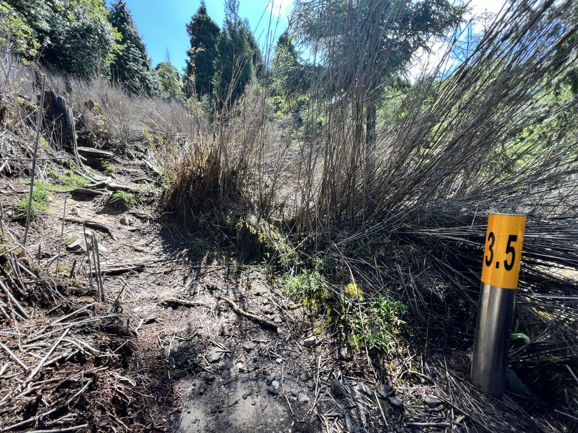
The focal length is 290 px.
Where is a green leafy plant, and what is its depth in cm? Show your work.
Location: (374, 322)
Edges: (339, 325), (404, 321)
Size in the image = √((404 − 339)² + (325 − 321)²) = 65 px
Real size ≈ 27.5 cm
Distance from the camera = focal length × real size ÷ size in the image = 290 × 27.5 ÷ 65 = 122.7 cm
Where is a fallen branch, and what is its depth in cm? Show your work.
Location: (249, 314)
Edges: (217, 296), (276, 329)
Size in the image = √((276 − 217)² + (329 − 296)²) = 68 px
Real size ≈ 31.2 cm
Distance from the camera = focal length × real size ÷ size in the image = 290 × 31.2 ÷ 68 = 133.1 cm
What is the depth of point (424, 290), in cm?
134.9
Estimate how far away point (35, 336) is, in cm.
92.7
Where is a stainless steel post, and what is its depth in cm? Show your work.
Location: (497, 300)
Edges: (486, 392), (507, 215)
Size in the image = √((507 − 486)² + (392 − 215)²) = 178 px
Real size ≈ 59.8 cm
Distance from the camera = focal length × real size ÷ size in the image = 290 × 59.8 ÷ 178 = 97.4 cm
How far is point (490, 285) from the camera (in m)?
0.98
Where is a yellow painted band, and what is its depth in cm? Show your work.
Location: (503, 250)
Edges: (499, 286), (507, 215)
Size in the image = √((507 − 499)² + (286 − 215)²) = 71 px
Real size ≈ 23.6 cm
Distance from the camera = focal length × real size ÷ size in the image = 290 × 23.6 ÷ 71 = 96.4 cm
